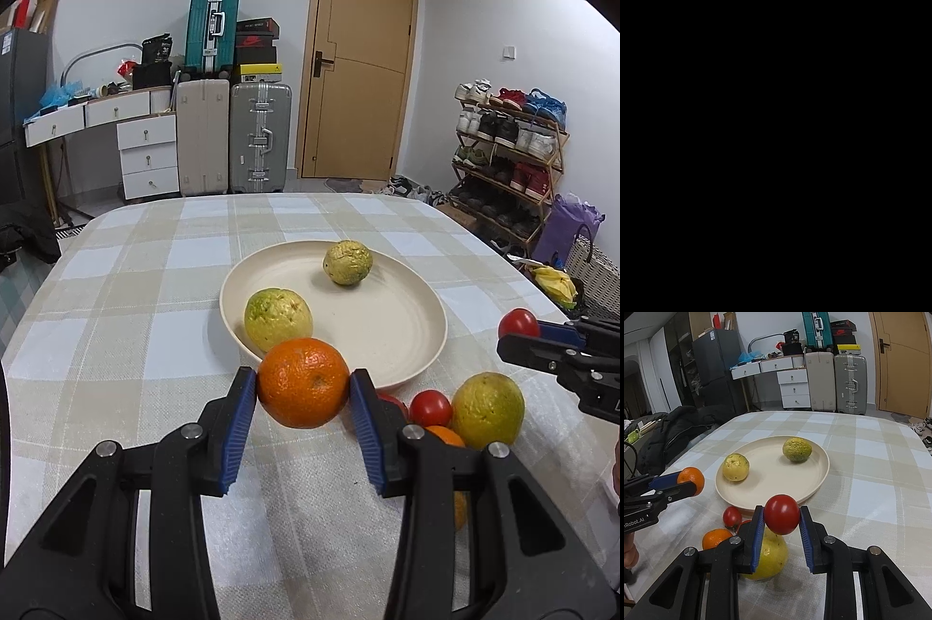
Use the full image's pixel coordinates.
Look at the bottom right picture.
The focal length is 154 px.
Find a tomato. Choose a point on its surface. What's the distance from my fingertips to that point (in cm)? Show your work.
Where the fingertips would meet: pixel (782, 516), depth ≈ 12.9 cm
Tomato: pixel (782, 517), depth ≈ 10.7 cm
Forward = object depth − fingertip depth = 10.7 − 12.9 = -2.2 cm
Right of the fingertips ≈ 0.0 cm
Down from the fingertips ≈ -0.6 cm
Total distance = √(forward² + right² + down²) = √((-2.2)² + 0.0² + (-0.6)²) = 2.3 cm
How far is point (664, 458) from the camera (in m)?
0.59
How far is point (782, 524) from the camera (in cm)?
10.7
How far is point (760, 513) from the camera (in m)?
0.11
